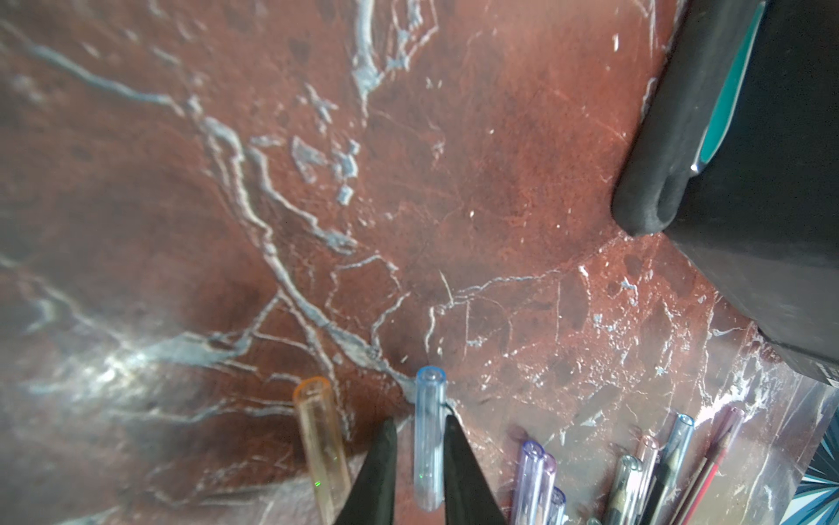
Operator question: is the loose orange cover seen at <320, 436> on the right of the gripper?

no

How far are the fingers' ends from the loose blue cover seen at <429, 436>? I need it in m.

0.006

